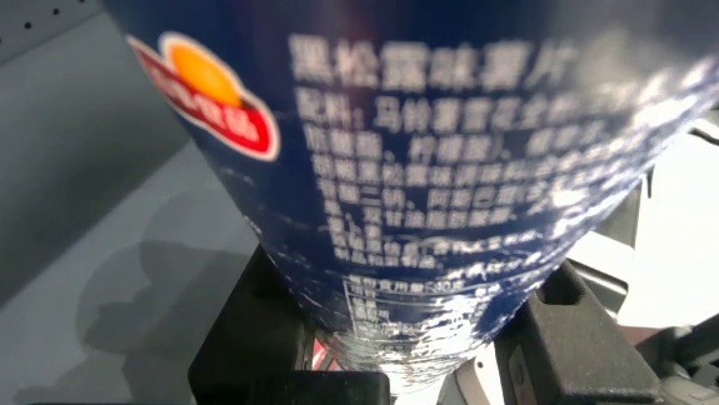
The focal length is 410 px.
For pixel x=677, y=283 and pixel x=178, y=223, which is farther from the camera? Pixel x=677, y=283
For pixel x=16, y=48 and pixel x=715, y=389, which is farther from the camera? Pixel x=16, y=48
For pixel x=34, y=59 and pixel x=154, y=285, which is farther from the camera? Pixel x=34, y=59
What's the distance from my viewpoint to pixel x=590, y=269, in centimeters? Around 35.0 cm
